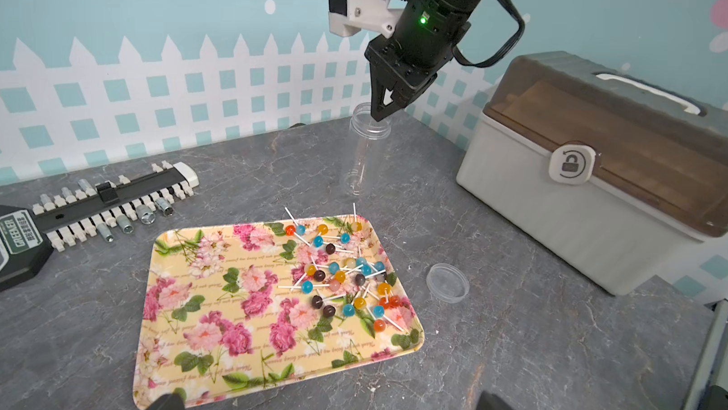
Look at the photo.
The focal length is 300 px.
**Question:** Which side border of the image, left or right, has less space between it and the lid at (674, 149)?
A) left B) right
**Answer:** B)

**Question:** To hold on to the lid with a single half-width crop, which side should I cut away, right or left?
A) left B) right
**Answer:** A)

